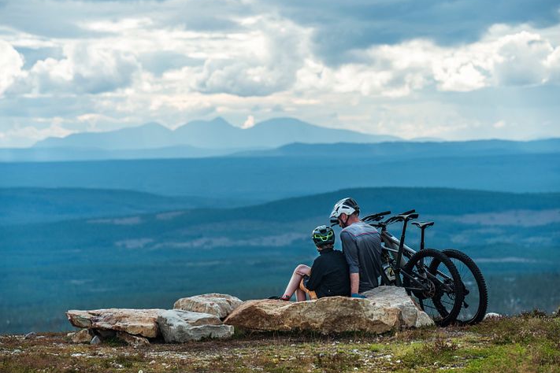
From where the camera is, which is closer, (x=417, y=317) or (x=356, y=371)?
(x=356, y=371)

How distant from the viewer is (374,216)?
19.1 metres

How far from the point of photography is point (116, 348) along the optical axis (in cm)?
1694

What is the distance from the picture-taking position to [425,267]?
17952 millimetres

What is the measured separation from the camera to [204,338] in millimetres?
17471

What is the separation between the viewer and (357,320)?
16.9 meters

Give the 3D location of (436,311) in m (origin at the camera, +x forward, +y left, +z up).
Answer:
(18.14, -3.53, -2.82)

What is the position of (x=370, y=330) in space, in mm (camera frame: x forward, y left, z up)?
(16860, -1898, -3013)

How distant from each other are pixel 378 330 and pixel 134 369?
5384 mm

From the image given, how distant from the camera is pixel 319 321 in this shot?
1699 centimetres

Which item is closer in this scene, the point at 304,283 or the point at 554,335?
the point at 554,335

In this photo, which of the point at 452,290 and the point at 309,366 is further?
the point at 452,290

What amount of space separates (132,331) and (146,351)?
5.00 ft

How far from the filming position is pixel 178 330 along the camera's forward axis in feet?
57.1

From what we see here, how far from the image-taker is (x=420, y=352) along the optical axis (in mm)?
14180

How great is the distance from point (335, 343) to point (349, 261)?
2.29 m

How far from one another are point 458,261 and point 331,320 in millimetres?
3221

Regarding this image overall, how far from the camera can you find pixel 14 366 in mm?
14426

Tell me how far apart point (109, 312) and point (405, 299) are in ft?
22.2

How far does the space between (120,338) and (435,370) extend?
25.3ft

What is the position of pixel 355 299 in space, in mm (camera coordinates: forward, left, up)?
(17016, -1599, -2391)
